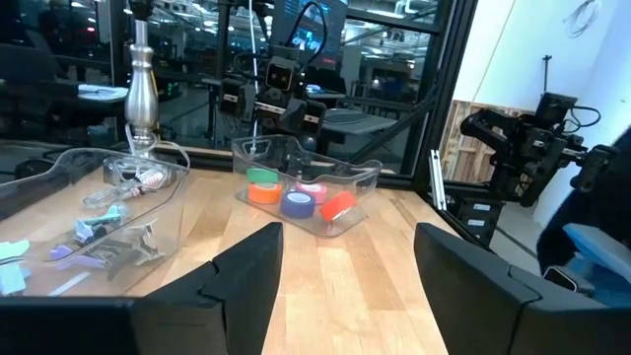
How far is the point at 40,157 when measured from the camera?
57.0 centimetres

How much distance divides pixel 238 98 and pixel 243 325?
542 millimetres

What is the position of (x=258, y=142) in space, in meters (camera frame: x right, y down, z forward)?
(-0.123, -0.079, 0.658)

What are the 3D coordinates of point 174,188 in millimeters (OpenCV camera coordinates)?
(-271, 15, 597)

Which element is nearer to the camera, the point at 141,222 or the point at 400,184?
the point at 141,222

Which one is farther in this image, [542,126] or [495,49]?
[495,49]

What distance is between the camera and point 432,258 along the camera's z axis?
92mm

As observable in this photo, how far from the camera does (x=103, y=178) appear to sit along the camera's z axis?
0.595 meters

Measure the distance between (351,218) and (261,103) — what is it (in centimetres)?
26.6

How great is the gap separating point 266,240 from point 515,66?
3902 mm

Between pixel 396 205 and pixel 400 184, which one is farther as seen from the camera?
pixel 400 184

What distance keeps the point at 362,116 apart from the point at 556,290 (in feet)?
4.933

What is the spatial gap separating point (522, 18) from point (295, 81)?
11.403ft

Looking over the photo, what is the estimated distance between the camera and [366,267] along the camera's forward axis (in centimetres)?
44.9

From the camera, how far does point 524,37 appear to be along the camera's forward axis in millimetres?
3101

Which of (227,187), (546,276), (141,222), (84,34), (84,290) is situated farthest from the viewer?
(84,34)

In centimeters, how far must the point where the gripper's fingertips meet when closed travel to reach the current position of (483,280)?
4.9

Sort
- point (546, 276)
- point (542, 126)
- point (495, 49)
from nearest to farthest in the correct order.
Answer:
point (546, 276) < point (542, 126) < point (495, 49)

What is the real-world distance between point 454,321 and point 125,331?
0.074 meters

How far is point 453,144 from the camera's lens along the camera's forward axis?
3532 millimetres

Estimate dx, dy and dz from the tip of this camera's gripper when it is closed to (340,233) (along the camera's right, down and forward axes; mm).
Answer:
(27, 69, 427)

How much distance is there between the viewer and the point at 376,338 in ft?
1.075

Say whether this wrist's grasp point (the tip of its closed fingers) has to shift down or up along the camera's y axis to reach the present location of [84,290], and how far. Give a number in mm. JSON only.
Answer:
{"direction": "down", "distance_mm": 95}

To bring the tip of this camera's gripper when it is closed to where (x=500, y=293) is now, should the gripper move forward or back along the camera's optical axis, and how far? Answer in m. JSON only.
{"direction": "back", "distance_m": 0.047}

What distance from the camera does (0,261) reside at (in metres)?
0.295

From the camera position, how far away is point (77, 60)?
238.0cm

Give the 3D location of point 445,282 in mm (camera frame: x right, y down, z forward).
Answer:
(34, 27, 84)
